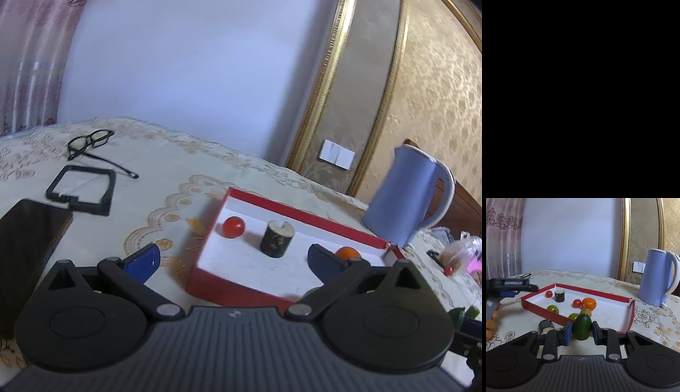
[request] For this image, determine the depth of the point at (101, 58). (Unit: meters)
[reply] 0.808
[request] What's the depth of the point at (376, 44) in this frame? (Unit: meters)
[reply] 0.741
[request] Estimate the distance that separates the point at (101, 58) and the point at (84, 98). (Unit: meters)
[reply] 0.221
[request] How much distance separates the camera from the point at (383, 260)? (Unit: meters)
[reply] 0.328
[request] Find the depth of the point at (415, 253). (Unit: meters)
[reply] 0.420
[request] Next: the point at (136, 110) or the point at (67, 183), which is closer to the camera?
[reply] point at (67, 183)
[request] What distance is the point at (84, 98) from the camera at? (Unit: meters)
[reply] 0.875
[request] Could you work out the distance between the point at (415, 253) and the point at (383, 260)? (Unit: meters)
[reply] 0.219
